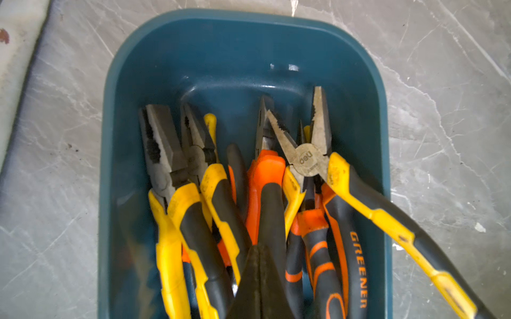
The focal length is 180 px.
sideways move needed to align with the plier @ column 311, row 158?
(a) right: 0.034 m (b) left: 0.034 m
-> (a) right: 0.034 m
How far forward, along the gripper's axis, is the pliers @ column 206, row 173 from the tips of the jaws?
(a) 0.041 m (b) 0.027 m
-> (a) 0.041 m
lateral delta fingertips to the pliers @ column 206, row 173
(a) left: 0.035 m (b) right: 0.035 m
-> (a) left: 0.035 m
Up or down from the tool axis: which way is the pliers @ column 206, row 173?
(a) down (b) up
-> (b) up
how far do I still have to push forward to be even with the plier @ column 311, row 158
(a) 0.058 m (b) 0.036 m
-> (b) 0.036 m
